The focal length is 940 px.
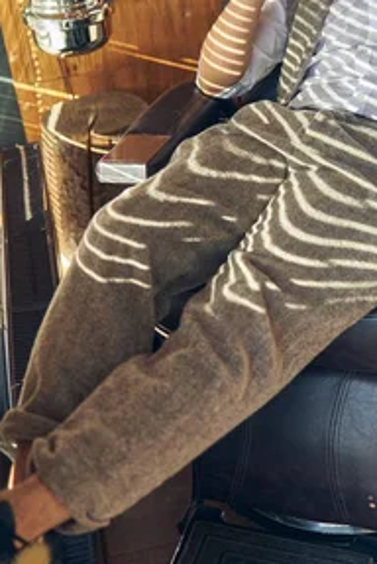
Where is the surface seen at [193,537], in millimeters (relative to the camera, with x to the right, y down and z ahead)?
(9, 421, 1569)

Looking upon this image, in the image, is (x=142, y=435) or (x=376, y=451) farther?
(x=376, y=451)

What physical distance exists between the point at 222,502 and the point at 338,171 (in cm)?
60

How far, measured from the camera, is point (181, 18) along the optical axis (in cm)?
238

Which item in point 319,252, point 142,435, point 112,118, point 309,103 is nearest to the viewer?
point 142,435

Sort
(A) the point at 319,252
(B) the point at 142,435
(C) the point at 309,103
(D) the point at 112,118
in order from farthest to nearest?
(D) the point at 112,118
(C) the point at 309,103
(A) the point at 319,252
(B) the point at 142,435

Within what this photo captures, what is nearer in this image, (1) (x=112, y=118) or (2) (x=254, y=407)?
(2) (x=254, y=407)

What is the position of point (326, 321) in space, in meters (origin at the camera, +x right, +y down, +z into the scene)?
(0.20, 0.06, 1.38)

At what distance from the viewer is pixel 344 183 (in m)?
1.52

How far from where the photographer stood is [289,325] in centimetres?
136

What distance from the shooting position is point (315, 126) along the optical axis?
5.42 feet

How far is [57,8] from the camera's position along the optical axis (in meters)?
2.03

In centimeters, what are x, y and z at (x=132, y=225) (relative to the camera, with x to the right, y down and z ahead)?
(-9, -9, 153)

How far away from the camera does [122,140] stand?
69.3 inches

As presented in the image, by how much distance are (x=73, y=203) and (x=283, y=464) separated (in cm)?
84

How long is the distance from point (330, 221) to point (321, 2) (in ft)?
1.75

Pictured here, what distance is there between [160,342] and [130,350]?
0.53ft

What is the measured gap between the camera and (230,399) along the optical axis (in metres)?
1.27

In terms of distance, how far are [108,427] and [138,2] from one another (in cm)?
144

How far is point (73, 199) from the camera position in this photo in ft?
6.85

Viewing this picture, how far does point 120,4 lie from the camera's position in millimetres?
2333

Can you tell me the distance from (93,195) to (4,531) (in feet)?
3.51
